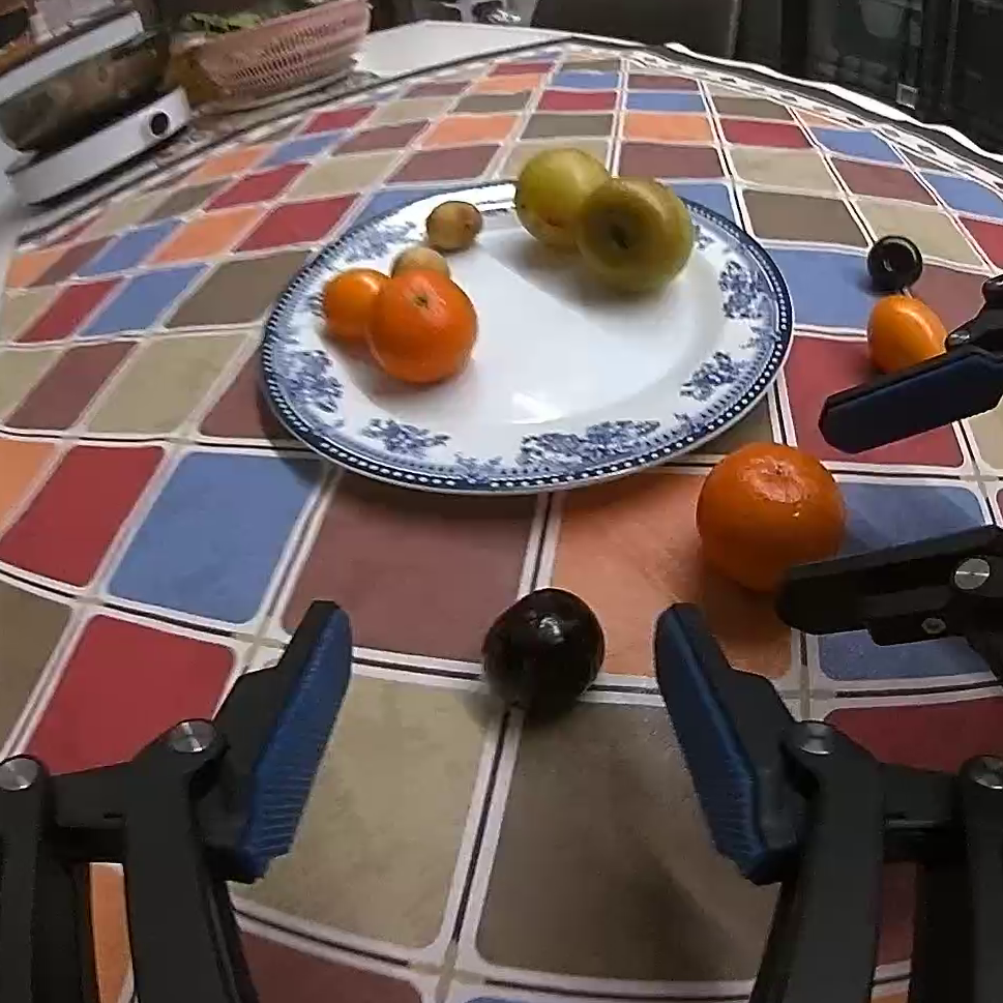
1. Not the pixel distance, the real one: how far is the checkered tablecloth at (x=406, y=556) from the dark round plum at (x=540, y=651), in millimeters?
Best guess: 63 millimeters.
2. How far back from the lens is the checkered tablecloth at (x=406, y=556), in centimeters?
The camera is 18.5 centimeters from the checkered tablecloth at (x=406, y=556).
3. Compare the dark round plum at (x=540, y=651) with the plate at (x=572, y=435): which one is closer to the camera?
Looks like the dark round plum.
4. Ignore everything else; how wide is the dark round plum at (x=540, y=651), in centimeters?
Maybe 2.9 centimeters.
